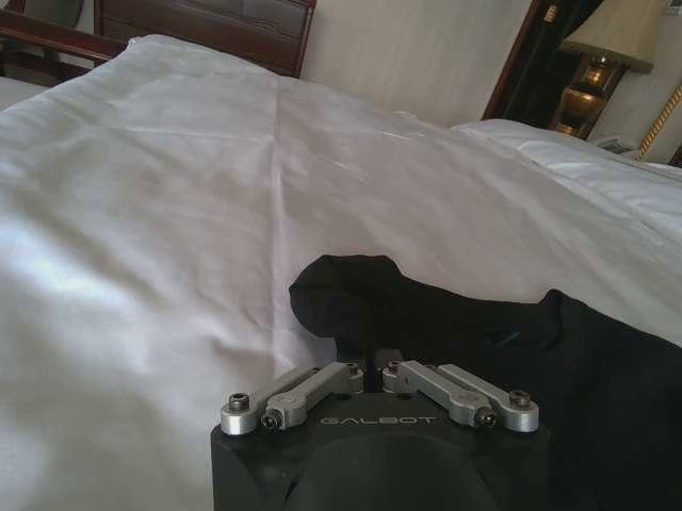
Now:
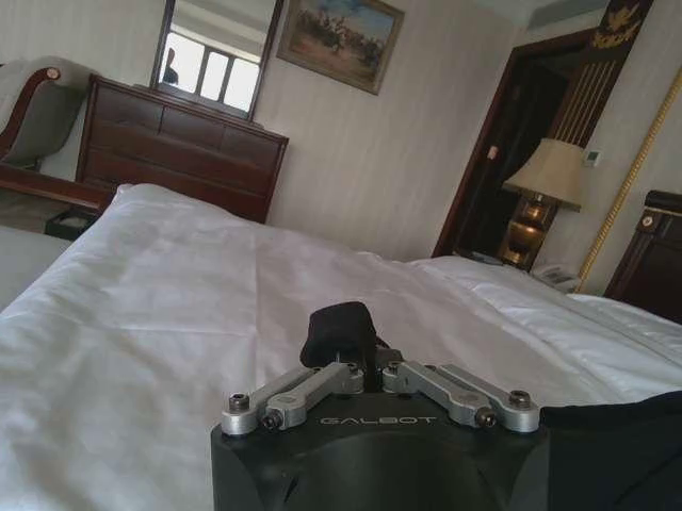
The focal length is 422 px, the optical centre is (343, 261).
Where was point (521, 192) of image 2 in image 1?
[583, 51]
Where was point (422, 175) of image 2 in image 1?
[467, 45]
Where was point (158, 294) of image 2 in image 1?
[168, 109]
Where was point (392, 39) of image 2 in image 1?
out of view
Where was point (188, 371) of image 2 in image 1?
[198, 164]
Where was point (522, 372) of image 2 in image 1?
[571, 207]
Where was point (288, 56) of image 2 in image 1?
out of view
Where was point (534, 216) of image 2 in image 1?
[594, 81]
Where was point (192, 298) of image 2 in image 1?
[205, 115]
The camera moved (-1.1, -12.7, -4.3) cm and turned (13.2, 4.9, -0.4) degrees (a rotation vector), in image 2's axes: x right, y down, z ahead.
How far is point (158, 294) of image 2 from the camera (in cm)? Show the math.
In image 1: (168, 109)
Lens distortion: small
Corrected for the turn = (168, 109) rotated by (-13.2, -4.9, 0.4) degrees = (136, 207)
Disparity in y = 207 - 294 = -87 px
Pixels from centre = 207 - 261 = -54 px
Depth = (focal length * move down - pixels from centre * move ahead) / disparity = (422 * (-12.7) - (-54) * (-4.3)) / (-87) = (-5359.4 - 232.2) / (-87) = -5591.6 / (-87) = 64.3 cm
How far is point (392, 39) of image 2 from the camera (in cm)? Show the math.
In image 1: out of view, so can't triangulate
Estimated depth ~ 311.4 cm
